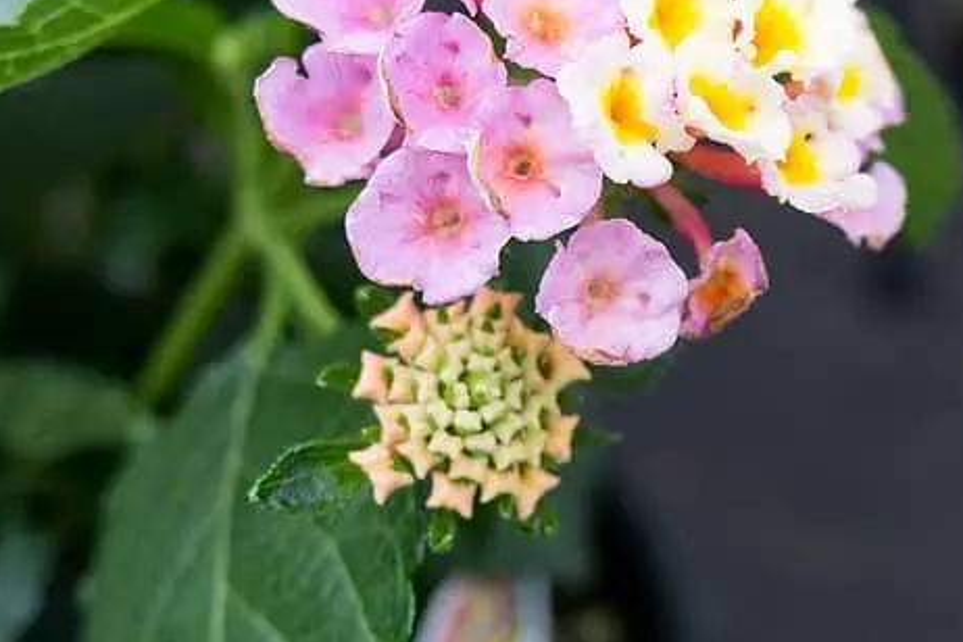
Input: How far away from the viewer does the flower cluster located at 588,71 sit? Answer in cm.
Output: 15.4 cm.
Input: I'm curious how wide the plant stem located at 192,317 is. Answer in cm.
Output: 0.3 cm.
